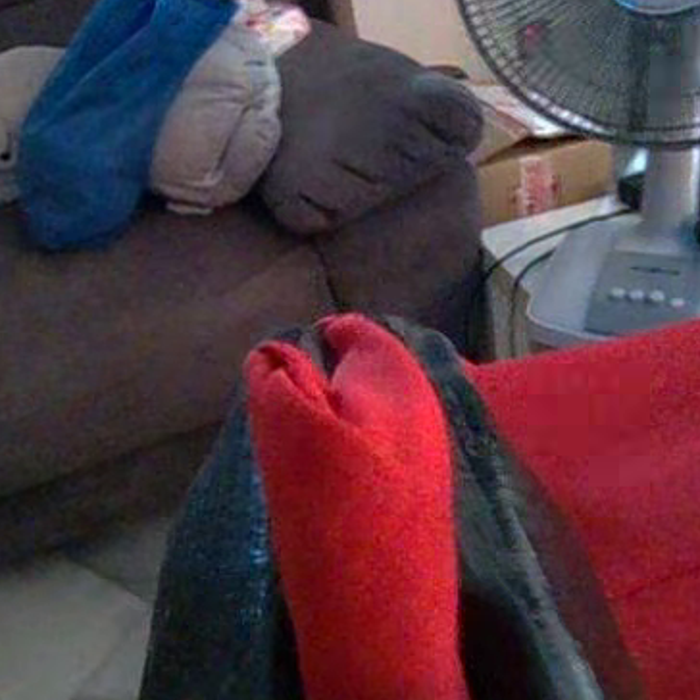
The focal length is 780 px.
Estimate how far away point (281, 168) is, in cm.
91.0
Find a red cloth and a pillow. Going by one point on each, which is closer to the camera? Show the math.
Red cloth: pixel (350, 447), depth ≈ 6.0 cm
Pillow: pixel (377, 124), depth ≈ 87.0 cm
Depths: 6.0 < 87.0
Answer: red cloth
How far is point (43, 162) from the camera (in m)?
0.914
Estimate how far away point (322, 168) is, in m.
0.873
